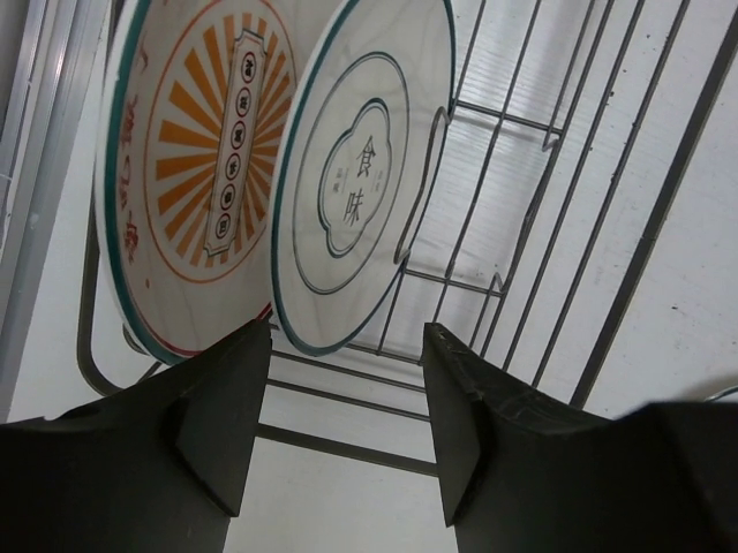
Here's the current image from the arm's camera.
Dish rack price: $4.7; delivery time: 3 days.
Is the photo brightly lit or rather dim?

The photo is rather dim, with greyish, muted lighting.

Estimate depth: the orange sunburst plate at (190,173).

17.3 centimetres

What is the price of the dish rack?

$4.7

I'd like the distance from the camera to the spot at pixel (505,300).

32.9 centimetres

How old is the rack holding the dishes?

The photo can't show how old the rack is, so I can't tell.

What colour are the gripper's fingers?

Black

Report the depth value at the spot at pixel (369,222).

25.1 centimetres

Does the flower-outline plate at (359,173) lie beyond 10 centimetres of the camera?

Yes

